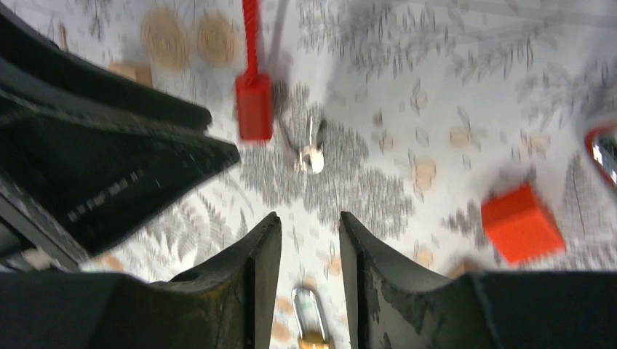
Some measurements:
<question>Estimate the real-world distance between the point at x=491, y=268 and the small silver key seen at x=311, y=150.
1. 60cm
2. 27cm
3. 13cm</question>
<answer>3</answer>
<question>Could you estimate how far the point at x=495, y=204 is from the camera?
1. 24cm
2. 16cm
3. 7cm
4. 10cm</question>
<answer>2</answer>
<question>what is distance of the point at x=213, y=206 to the camera
1. 53cm
2. 111cm
3. 25cm
4. 12cm</question>
<answer>3</answer>
